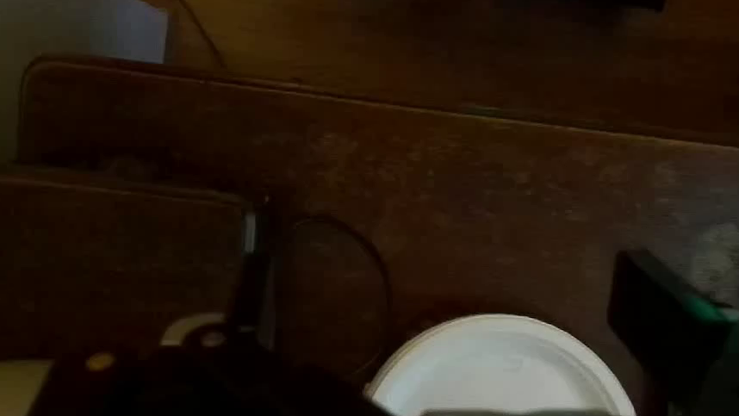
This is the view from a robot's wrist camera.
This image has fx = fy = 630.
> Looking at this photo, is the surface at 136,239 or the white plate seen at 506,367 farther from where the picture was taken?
The white plate seen at 506,367.
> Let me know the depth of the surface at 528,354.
57.5 cm.
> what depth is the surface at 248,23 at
164.6 cm.
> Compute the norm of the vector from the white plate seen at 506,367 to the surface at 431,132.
22.2 cm.
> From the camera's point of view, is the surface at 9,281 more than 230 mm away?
Yes.
